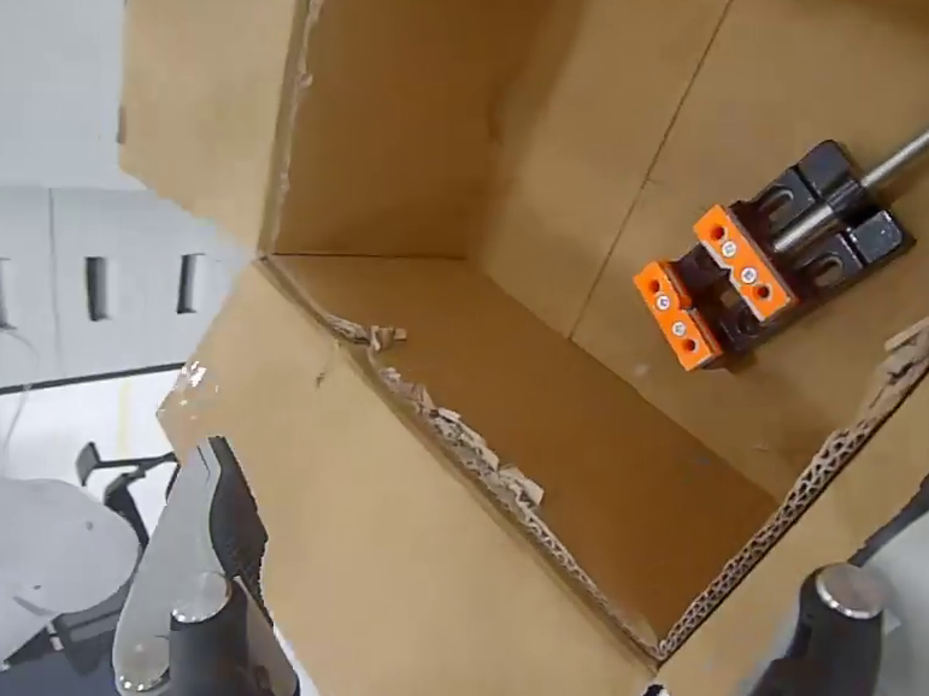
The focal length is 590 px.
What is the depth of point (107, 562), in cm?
49.4
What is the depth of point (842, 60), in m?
0.264
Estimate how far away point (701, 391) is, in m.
0.340
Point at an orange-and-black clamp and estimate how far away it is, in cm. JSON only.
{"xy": [772, 253], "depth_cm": 26.7}
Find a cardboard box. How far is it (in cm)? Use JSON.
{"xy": [462, 51], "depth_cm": 34.6}
